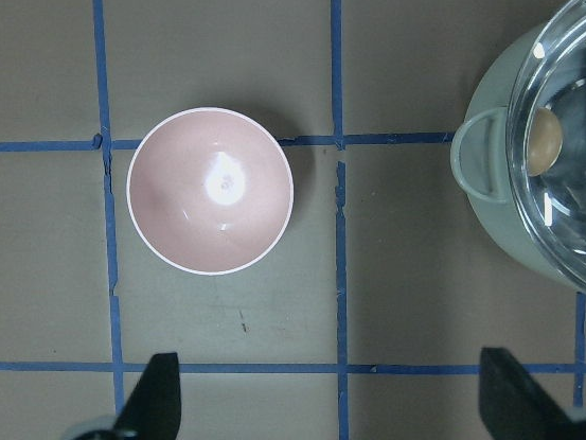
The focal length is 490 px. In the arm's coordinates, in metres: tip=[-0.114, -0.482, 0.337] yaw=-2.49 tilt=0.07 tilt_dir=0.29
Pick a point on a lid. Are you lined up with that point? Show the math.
Lid: pixel (566, 108)
Where the gripper would land: (322, 216)
Offset right in the picture ≈ 0.216 m
Offset up in the picture ≈ 0.104 m
Picture right, in the arm's axes = (cos(yaw), sin(yaw)) = (cos(-2.49), sin(-2.49)) = (-0.795, -0.606)
Picture up, in the arm's axes = (-sin(yaw), cos(yaw)) = (0.606, -0.795)
Move = offset right × picture right + offset up × picture up = 0.216 × (-0.795, -0.606) + 0.104 × (0.606, -0.795) = (-0.109, -0.214) m
New position = tip + move = (-0.114, -0.482) + (-0.109, -0.214) = (-0.223, -0.696) m
Distance to move = √((-0.109)² + (-0.214)²) = 0.240 m
Lined up (within 0.02 m)? 0.240 ≥ 0.02, so no
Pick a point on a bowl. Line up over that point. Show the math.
Bowl: pixel (211, 190)
Where the gripper would land: (322, 216)
Offset right in the picture ≈ -0.111 m
Offset up in the picture ≈ 0.027 m
Picture right, in the arm's axes = (cos(yaw), sin(yaw)) = (cos(-2.49), sin(-2.49)) = (-0.795, -0.606)
Picture up, in the arm's axes = (-sin(yaw), cos(yaw)) = (0.606, -0.795)
Move = offset right × picture right + offset up × picture up = -0.111 × (-0.795, -0.606) + 0.027 × (0.606, -0.795) = (0.105, 0.046) m
New position = tip + move = (-0.114, -0.482) + (0.105, 0.046) = (-0.009, -0.436) m
Distance to move = √(0.105² + 0.046²) = 0.115 m
Lined up before the move (within 0.02 m)? 0.115 ≥ 0.02, so no
